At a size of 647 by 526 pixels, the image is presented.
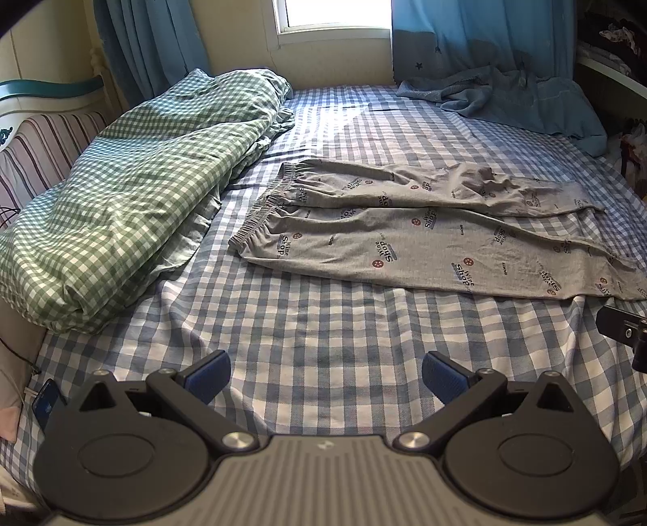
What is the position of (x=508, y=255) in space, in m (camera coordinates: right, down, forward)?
(0.306, -0.042, 0.440)

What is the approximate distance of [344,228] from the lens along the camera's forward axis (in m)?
0.502

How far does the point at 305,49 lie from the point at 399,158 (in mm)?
833

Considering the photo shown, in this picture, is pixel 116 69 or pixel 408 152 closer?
pixel 408 152

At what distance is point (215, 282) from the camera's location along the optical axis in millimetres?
451

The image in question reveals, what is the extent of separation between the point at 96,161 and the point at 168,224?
36.4 centimetres

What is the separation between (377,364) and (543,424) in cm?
29.7

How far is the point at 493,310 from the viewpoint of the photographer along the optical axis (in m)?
0.377

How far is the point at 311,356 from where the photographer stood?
360mm

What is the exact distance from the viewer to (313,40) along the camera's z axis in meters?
0.982

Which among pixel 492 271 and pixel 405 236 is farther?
pixel 405 236

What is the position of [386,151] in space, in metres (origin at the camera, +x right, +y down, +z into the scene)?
(0.149, -0.325, 0.693)

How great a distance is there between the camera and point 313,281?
43.9cm

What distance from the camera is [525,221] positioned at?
50.1 centimetres

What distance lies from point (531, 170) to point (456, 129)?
278 millimetres

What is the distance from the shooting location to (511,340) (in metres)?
0.346

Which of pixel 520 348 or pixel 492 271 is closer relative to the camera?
pixel 520 348

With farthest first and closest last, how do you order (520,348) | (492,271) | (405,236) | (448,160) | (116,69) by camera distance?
(116,69), (448,160), (405,236), (492,271), (520,348)

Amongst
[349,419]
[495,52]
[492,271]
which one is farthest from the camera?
[495,52]

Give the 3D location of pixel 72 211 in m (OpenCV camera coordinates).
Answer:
(-0.491, -0.134, 0.414)

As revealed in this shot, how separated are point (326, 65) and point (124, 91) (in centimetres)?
91.9

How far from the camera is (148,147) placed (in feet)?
2.056

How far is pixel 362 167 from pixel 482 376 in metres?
0.592
